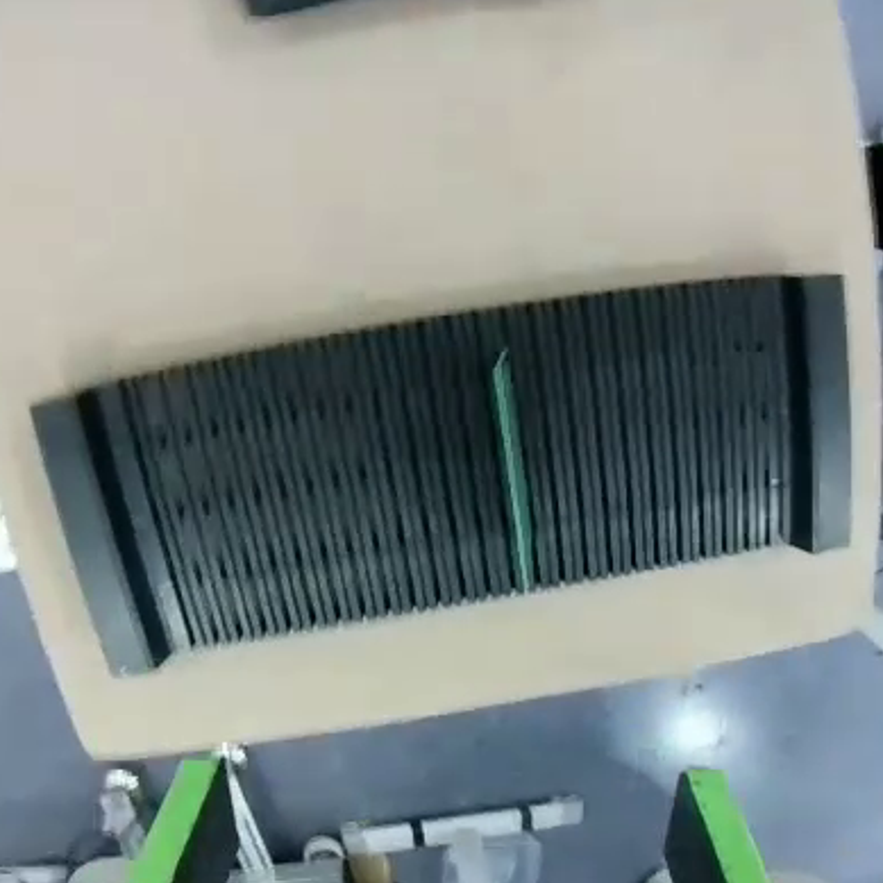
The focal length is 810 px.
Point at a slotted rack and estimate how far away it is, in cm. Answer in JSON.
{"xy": [282, 511], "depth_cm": 47.5}
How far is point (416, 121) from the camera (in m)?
0.421
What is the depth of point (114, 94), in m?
0.395
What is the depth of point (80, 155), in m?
0.406
